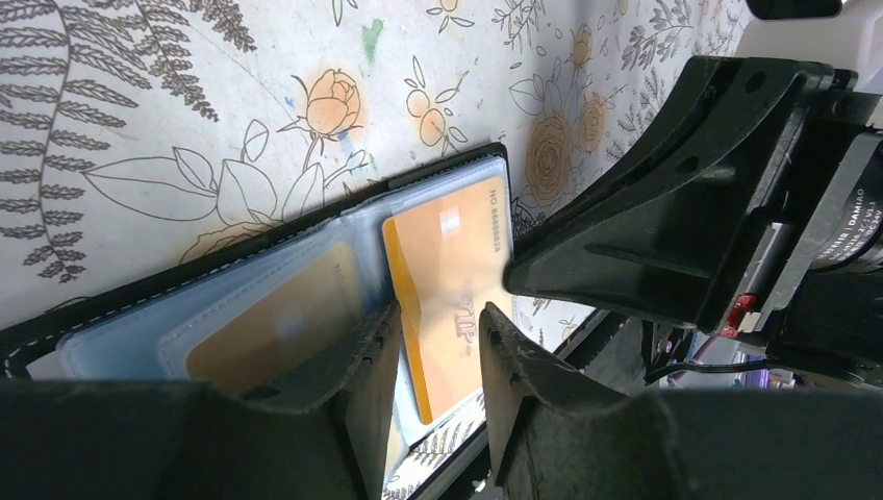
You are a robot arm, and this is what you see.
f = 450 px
<question>Estimate the left/right move needed to align the gripper with the orange-yellow card at column 446, row 239. (Unit: cm)</question>
<answer>right 0.3 cm</answer>
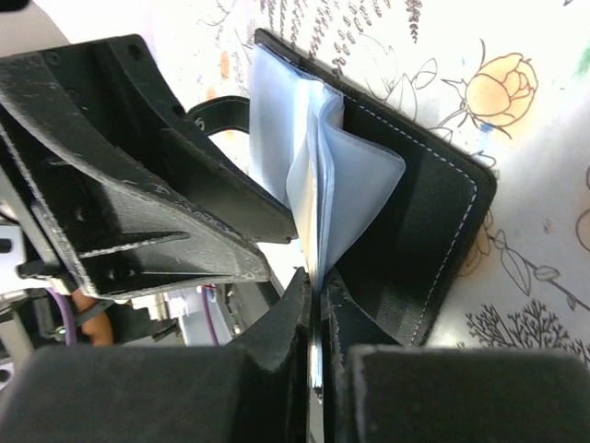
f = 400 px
<question>Estimate the left/right move needed to align the gripper with the flowery table cover at column 556, row 83. (Unit: cm)</question>
<answer>right 4.9 cm</answer>
